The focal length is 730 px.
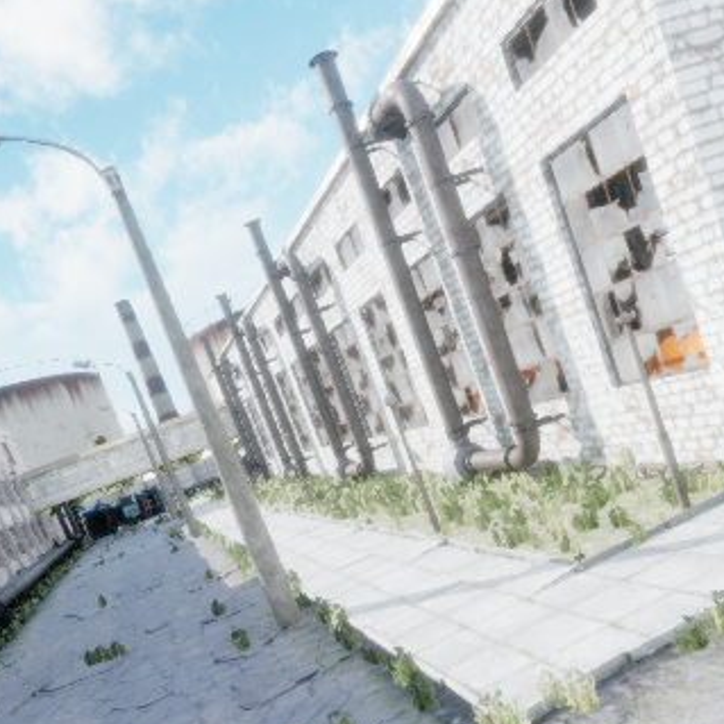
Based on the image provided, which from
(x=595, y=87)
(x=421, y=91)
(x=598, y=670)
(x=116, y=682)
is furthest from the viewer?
(x=421, y=91)

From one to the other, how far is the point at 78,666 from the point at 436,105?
16.5 meters

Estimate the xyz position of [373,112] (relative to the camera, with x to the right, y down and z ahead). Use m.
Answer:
(0.27, -6.18, 20.32)

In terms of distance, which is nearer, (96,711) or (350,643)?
(350,643)

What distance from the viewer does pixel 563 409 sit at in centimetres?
1842

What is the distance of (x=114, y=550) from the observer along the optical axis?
157 ft

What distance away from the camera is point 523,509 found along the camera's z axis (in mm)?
14630

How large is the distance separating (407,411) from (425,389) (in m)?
4.36

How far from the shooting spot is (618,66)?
1402 cm

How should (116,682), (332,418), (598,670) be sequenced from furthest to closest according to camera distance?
(332,418), (116,682), (598,670)

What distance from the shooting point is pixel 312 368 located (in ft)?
115

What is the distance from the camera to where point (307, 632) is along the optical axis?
489 inches

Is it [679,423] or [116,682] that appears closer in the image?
[116,682]

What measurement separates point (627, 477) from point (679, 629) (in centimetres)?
720

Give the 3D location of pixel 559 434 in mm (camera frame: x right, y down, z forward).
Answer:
(5121, 2001, 18920)

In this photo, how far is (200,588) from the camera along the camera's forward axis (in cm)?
2070

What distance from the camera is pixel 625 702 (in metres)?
6.44

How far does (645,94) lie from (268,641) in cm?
1160

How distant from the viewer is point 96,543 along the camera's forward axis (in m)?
63.5

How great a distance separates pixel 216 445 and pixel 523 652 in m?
7.16

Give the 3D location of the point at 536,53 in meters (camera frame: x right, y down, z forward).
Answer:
(5.03, -8.60, 23.20)

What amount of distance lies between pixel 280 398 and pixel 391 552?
28348mm

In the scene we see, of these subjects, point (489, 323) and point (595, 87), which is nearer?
point (595, 87)
